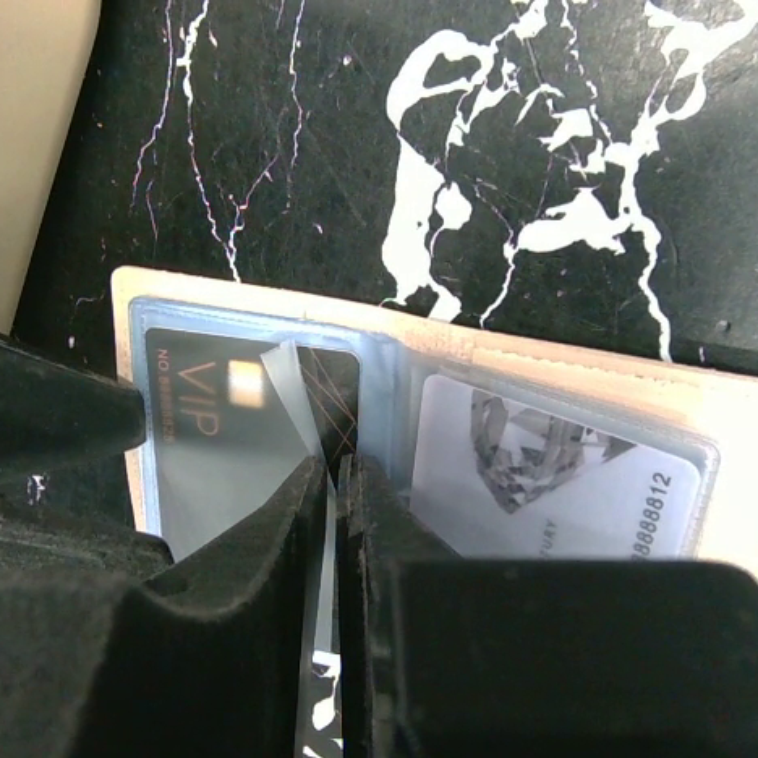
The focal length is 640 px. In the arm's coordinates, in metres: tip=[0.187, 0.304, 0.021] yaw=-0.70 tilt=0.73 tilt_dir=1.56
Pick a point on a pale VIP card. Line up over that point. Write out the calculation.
Pale VIP card: pixel (519, 481)
Spot straight below the gripper: (335, 464)
Offset right in the picture ≈ 0.044 m
Offset up in the picture ≈ 0.007 m (measured in the arm's xy plane; from this camera angle, the point appears below the landing spot)
Picture right, in the arm's axes = (cos(yaw), sin(yaw)) = (cos(-0.70), sin(-0.70)) = (0.765, -0.644)
Picture up, in the arm's axes = (-sin(yaw), cos(yaw)) = (0.644, 0.765)
Move = offset right * picture right + offset up * picture up = 0.044 * (0.765, -0.644) + 0.007 * (0.644, 0.765) = (0.038, -0.023) m
Goal = tip + move = (0.187, 0.304) + (0.038, -0.023) = (0.225, 0.281) m
Distance to move = sqrt(0.038^2 + (-0.023)^2) = 0.044 m
Lined up already (within 0.02 m)? 0.044 >= 0.02, so no
